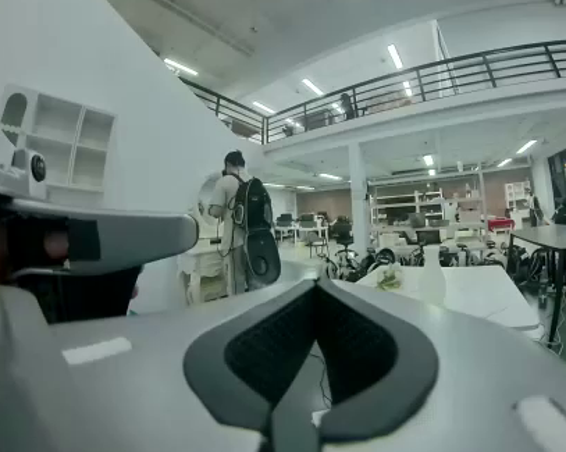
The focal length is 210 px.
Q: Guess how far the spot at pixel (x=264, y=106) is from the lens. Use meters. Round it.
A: 7.44 meters
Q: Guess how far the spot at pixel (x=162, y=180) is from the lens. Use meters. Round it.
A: 1.94 meters
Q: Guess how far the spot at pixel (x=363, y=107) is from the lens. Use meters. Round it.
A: 3.33 meters
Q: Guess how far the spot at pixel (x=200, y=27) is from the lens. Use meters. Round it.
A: 3.67 meters
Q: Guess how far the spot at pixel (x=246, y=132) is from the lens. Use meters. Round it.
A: 4.97 meters
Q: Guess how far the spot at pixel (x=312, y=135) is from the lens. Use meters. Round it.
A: 3.83 meters
